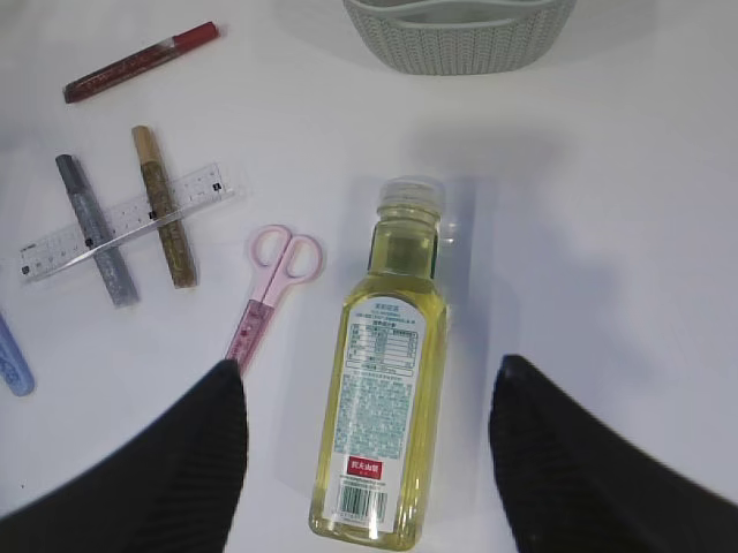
Q1. Reading the image line by line, starting at the top like a page of text, which of the bottle at (373, 480) or the scissors at (275, 277) comes earlier?
1) the bottle 2) the scissors
A1. 2) the scissors

Q2. Rotating the picture 90 degrees counterclockwise, which would sit farther right, the bottle at (373, 480) or the scissors at (275, 277)?
1) the bottle 2) the scissors
A2. 1) the bottle

